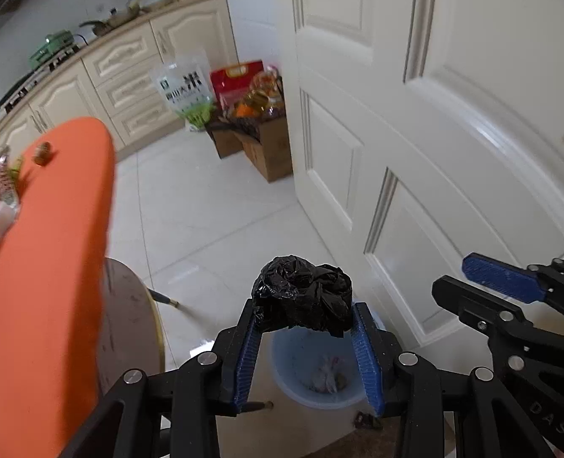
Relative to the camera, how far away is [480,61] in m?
0.14

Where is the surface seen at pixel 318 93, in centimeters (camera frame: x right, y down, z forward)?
(6.5, -26.4, 46.8)

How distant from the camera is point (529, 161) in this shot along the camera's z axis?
13.9cm

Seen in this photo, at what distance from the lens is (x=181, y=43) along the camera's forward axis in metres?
1.09

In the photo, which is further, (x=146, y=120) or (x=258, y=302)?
(x=146, y=120)

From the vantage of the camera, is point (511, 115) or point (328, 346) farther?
point (328, 346)

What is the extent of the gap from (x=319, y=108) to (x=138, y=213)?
3.295 ft

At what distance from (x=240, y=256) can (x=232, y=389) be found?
2.893 ft

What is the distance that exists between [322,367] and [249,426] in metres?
0.28

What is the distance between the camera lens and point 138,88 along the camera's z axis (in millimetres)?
1164

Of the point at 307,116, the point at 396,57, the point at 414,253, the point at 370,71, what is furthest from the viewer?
the point at 307,116

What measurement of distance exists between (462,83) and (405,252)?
0.31 meters

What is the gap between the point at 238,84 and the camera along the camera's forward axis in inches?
41.59

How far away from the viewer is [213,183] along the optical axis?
3.834 ft

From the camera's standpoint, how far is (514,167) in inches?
6.01

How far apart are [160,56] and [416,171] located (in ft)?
4.66

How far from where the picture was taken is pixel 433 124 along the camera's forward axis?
23.2cm

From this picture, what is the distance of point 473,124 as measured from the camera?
18.0cm

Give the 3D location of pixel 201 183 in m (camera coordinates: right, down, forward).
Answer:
(-0.374, -0.212, 1.186)

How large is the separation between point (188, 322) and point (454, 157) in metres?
0.85

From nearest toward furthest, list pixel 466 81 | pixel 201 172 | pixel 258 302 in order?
1. pixel 258 302
2. pixel 466 81
3. pixel 201 172

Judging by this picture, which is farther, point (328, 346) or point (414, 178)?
point (328, 346)

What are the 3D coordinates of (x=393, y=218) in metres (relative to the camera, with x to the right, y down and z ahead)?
(0.185, -0.020, 0.421)
